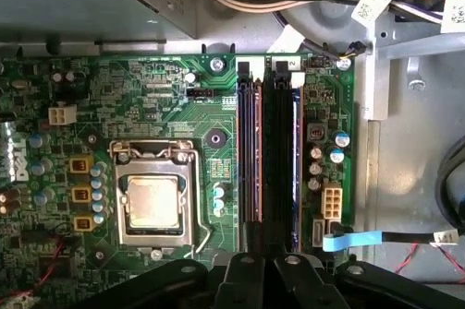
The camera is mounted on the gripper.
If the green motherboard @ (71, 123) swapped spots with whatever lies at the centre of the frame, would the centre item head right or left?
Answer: Left
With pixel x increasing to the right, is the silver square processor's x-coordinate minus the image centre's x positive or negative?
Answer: Negative
